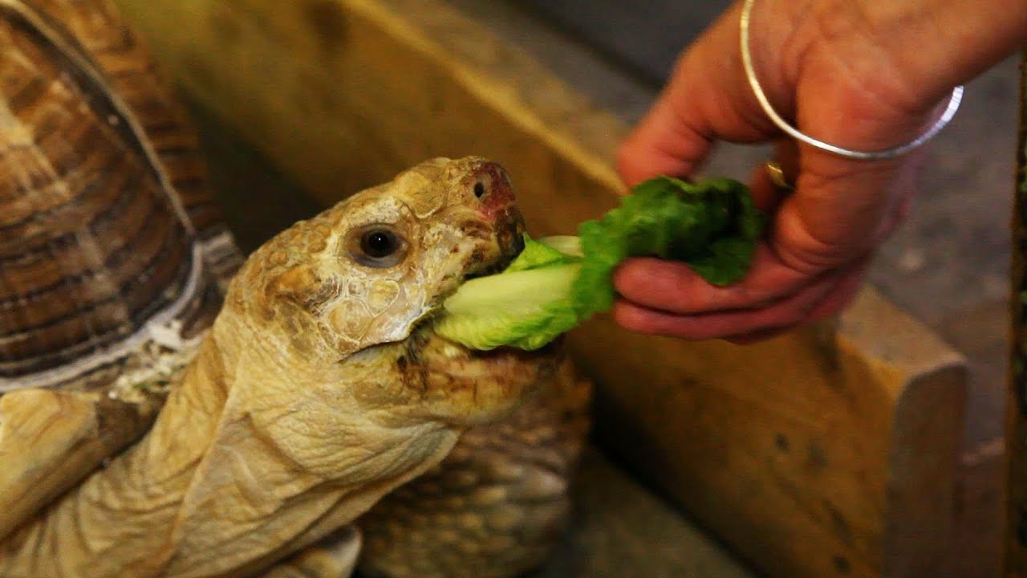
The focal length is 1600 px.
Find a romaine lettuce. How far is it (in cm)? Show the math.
Position in the image: (596, 254)
Endpoints: (439, 331), (750, 201)
Size in pixels = √((750 - 439)² + (331 - 201)²) = 337 px
Physical size ≈ 12.5 cm
Depth = focal length × physical size / size in pixels = 1600 × 12.5 / 337 = 59.3 cm
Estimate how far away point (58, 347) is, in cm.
74.5
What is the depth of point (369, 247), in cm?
58.8
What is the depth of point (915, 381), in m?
0.70
